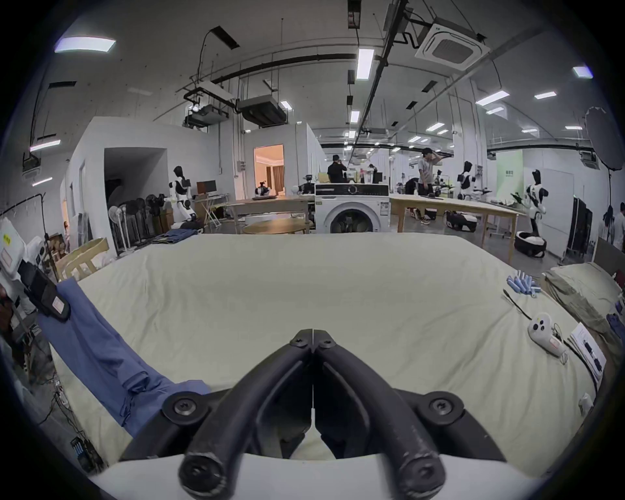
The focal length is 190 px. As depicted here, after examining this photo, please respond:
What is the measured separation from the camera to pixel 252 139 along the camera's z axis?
18.489ft

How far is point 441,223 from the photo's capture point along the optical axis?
4.01 metres

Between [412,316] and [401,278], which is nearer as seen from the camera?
[412,316]

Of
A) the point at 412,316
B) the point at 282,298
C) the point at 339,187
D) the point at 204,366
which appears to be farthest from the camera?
the point at 339,187

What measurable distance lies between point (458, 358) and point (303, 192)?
278.3 centimetres

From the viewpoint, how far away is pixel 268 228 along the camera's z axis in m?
1.80

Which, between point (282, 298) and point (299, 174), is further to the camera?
point (299, 174)

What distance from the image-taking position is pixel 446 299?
0.37 metres

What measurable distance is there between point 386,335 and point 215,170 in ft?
22.21

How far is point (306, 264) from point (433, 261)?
465 mm

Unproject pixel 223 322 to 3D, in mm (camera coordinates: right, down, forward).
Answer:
(-186, 152, 341)

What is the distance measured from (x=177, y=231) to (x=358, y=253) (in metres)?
1.17

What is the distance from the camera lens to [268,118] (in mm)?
4633

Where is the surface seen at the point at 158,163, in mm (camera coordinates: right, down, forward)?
(-4182, -2345, 3515)

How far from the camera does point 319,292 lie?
1.493 ft

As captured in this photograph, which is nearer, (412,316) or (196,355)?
(196,355)

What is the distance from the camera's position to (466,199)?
296.7 cm

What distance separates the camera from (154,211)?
338.3 centimetres

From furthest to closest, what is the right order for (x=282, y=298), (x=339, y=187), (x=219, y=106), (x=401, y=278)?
(x=219, y=106) → (x=339, y=187) → (x=401, y=278) → (x=282, y=298)

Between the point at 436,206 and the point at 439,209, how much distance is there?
4.3cm

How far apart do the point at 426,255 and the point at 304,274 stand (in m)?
0.49

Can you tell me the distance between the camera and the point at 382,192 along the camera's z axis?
4.289ft

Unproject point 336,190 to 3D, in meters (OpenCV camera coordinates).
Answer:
(0.182, -0.452, 1.344)
